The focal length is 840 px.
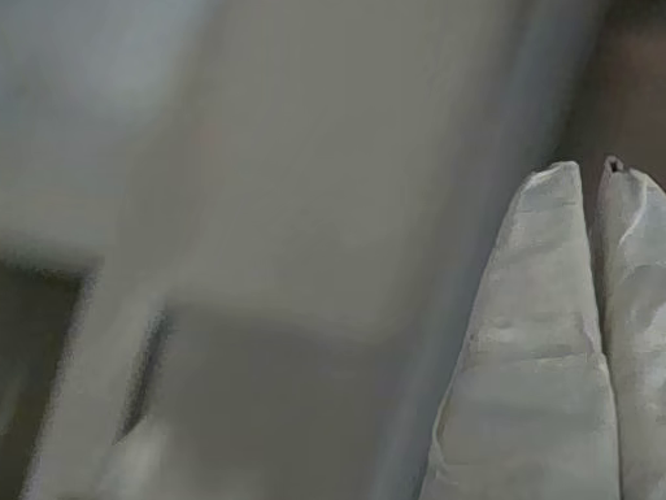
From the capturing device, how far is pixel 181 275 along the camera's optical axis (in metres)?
1.00

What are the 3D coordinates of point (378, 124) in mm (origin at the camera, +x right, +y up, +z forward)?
(46, 120, 806)

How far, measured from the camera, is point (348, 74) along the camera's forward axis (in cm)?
86.2

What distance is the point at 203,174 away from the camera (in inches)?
40.68

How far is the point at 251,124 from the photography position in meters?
0.98

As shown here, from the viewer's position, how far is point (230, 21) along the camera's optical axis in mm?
1079

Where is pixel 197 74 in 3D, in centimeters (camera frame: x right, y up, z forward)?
(-16.0, 21.8, 109.0)

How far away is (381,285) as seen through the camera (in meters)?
0.75

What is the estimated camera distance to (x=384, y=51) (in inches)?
32.53

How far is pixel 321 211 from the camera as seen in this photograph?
2.763 feet

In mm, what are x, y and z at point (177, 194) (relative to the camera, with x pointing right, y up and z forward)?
(-181, 68, 1073)

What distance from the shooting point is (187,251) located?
1.00 metres
